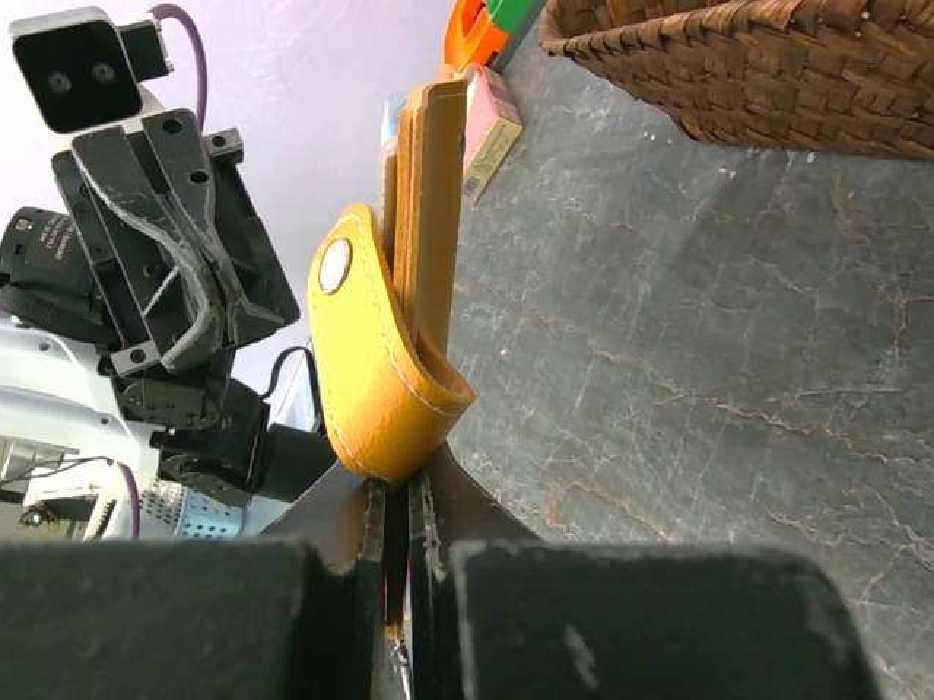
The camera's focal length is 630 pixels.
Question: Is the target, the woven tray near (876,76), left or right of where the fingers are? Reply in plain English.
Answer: The lateral correction needed for the woven tray near (876,76) is to the right.

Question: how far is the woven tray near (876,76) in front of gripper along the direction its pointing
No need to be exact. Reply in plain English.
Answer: The gripper's remaining advance to be level with the woven tray near (876,76) is 5 centimeters.

